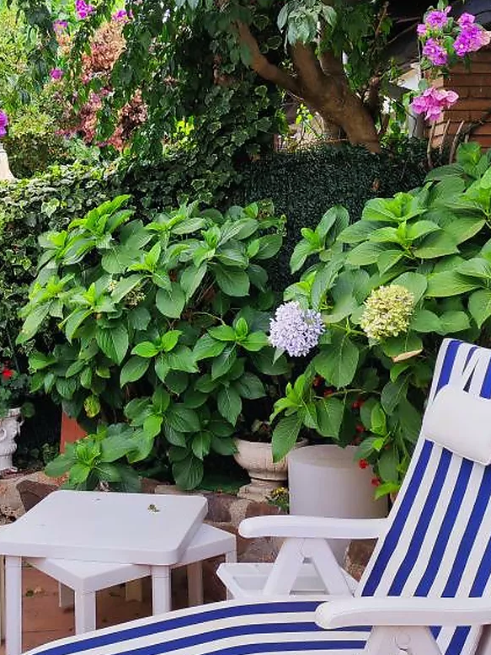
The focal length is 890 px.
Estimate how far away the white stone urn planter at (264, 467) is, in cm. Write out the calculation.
Opposite edges: (259, 441), (259, 502)
Physical span ≈ 22.9 cm
Span in the image = 502 - 441 = 61 px
Depth = focal length × physical span / span in the image = 890 × 22.9 / 61 = 334.1 cm
